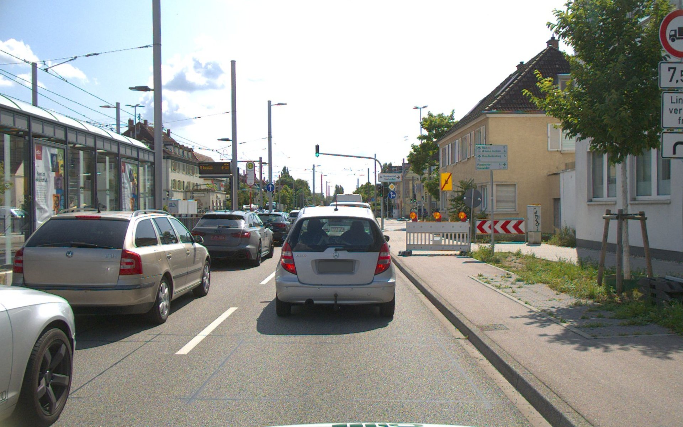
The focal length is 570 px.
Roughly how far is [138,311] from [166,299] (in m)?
0.68

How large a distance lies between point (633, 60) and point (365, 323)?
19.2 ft

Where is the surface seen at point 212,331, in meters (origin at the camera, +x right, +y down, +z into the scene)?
(-1.71, 1.47, 7.29)

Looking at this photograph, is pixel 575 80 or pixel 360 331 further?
pixel 575 80

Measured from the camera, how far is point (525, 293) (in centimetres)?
969

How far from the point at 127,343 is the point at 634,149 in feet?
27.0

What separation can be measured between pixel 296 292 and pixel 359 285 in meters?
0.87

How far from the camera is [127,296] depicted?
682 cm

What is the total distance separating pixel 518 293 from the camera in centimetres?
966

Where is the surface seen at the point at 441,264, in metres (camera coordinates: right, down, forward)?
(2.51, 1.37, 15.21)

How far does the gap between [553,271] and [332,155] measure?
3226 cm

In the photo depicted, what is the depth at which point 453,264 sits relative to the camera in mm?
15163

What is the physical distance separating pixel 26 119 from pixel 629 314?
10.1 meters

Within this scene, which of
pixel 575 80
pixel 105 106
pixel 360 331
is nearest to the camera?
pixel 360 331

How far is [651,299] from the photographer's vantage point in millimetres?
7565

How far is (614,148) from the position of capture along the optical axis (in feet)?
30.1

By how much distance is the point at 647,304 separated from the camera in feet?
24.5

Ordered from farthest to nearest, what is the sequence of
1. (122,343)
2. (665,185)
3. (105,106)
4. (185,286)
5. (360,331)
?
(105,106)
(665,185)
(185,286)
(360,331)
(122,343)

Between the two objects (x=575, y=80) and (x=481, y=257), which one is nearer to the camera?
(x=575, y=80)

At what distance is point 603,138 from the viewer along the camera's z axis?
31.2 feet

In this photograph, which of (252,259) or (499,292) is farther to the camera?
(252,259)

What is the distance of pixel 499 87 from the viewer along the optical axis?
3826 cm

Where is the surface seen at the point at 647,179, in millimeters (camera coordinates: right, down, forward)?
(8557, -815, 16350)
